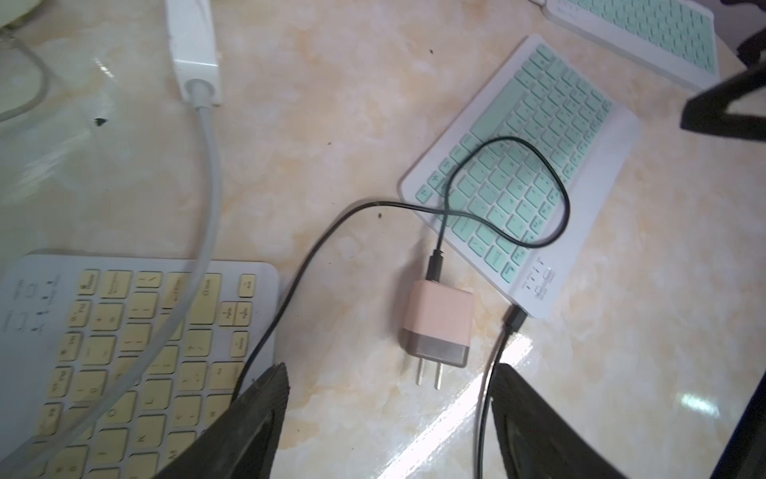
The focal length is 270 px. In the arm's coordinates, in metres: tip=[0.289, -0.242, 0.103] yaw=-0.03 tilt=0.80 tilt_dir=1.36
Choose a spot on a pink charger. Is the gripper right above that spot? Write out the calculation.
Pink charger: pixel (437, 321)
Going straight down, the gripper lands at: (361, 353)
Gap right in the picture ≈ 0.045 m
Gap up in the picture ≈ 0.018 m
Picture right, in the arm's axes = (cos(yaw), sin(yaw)) = (cos(-0.03), sin(-0.03)) = (1.000, -0.030)
Picture up, in the arm's axes = (-sin(yaw), cos(yaw)) = (0.030, 1.000)
Move = gap right × picture right + gap up × picture up = 0.045 × (1.000, -0.030) + 0.018 × (0.030, 1.000) = (0.046, 0.017) m
New position = tip + move = (0.289, -0.242) + (0.046, 0.017) = (0.335, -0.225) m
Length of the move = √(0.046² + 0.017²) = 0.049 m
Lined up (within 0.02 m)? 0.049 ≥ 0.02, so no
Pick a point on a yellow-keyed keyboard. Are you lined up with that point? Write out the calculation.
Yellow-keyed keyboard: pixel (137, 339)
Going straight down, the gripper lands at: (361, 353)
Gap right in the picture ≈ -0.133 m
Gap up in the picture ≈ 0.010 m
Picture right, in the arm's axes = (cos(yaw), sin(yaw)) = (cos(-0.03), sin(-0.03)) = (1.000, -0.030)
Picture up, in the arm's axes = (-sin(yaw), cos(yaw)) = (0.030, 1.000)
Move = gap right × picture right + gap up × picture up = -0.133 × (1.000, -0.030) + 0.010 × (0.030, 1.000) = (-0.133, 0.014) m
New position = tip + move = (0.289, -0.242) + (-0.133, 0.014) = (0.156, -0.228) m
Length of the move = √((-0.133)² + 0.014²) = 0.134 m
Lined up (within 0.02 m)? 0.134 ≥ 0.02, so no
